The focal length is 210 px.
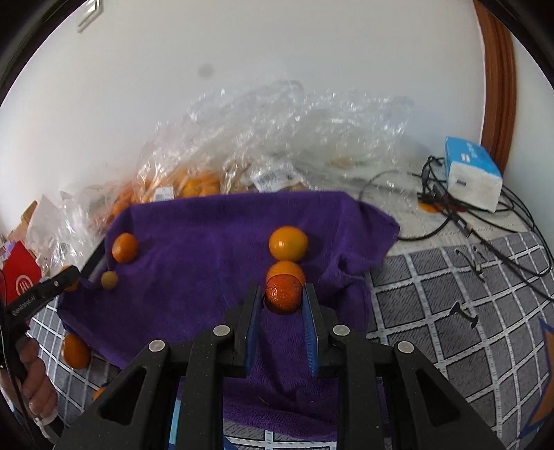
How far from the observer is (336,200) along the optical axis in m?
0.206

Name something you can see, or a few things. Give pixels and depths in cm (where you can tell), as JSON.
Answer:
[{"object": "plain white wall", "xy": [277, 62], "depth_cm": 25.2}, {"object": "white light switch", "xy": [89, 15]}, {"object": "white grid", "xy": [450, 311], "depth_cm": 12.4}]

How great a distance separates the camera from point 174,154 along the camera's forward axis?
11.96 inches

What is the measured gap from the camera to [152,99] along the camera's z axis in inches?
11.11

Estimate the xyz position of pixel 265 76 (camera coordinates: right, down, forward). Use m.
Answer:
(-0.025, -0.251, 0.268)

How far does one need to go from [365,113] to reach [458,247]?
19.0 centimetres

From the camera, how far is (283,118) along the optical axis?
26.6 centimetres

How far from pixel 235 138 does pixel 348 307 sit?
0.278 meters

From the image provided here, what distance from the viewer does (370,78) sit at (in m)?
0.254

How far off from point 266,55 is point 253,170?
0.199 metres

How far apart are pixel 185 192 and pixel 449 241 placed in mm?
343

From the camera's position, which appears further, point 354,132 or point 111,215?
point 111,215

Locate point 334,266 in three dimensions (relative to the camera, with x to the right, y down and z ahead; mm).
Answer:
(35, 20, 137)

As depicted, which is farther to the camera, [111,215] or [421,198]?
[111,215]

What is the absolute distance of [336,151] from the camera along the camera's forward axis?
0.272 metres

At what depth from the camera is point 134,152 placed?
0.352 m

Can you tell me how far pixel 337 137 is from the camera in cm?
26.0

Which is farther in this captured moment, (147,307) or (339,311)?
(147,307)
